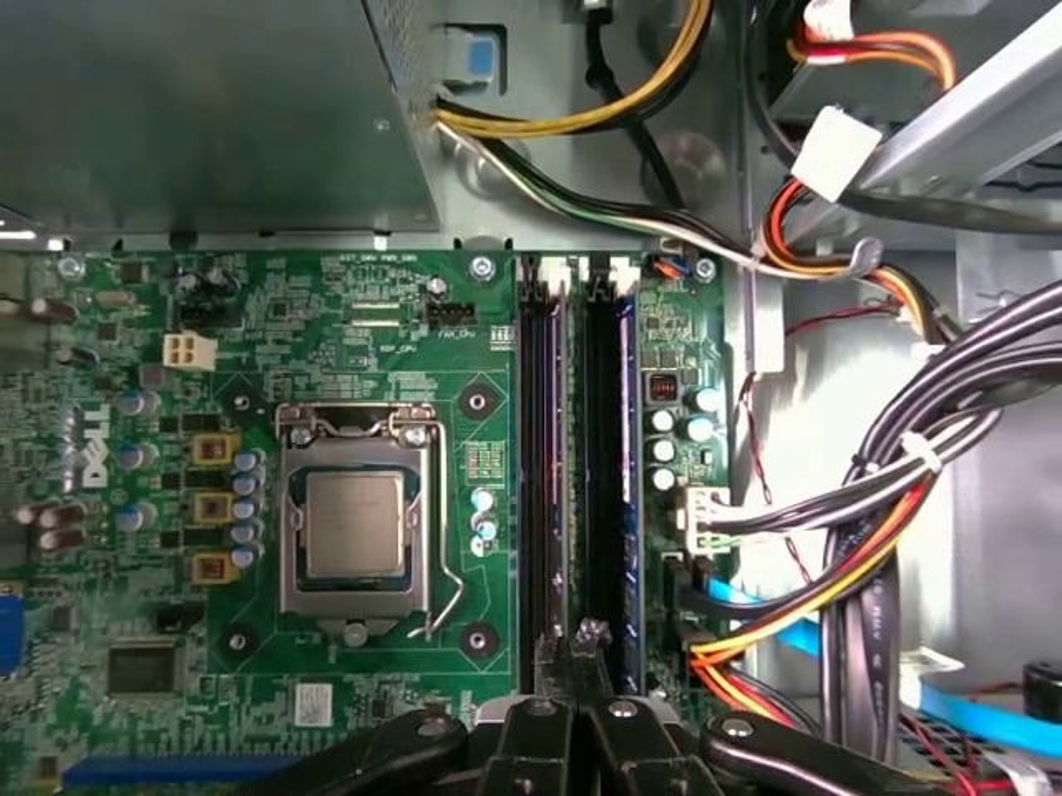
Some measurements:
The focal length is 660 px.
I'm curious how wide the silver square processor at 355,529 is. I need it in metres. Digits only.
0.030
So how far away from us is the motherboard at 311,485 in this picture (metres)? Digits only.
0.203
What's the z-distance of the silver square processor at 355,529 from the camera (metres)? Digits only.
0.202
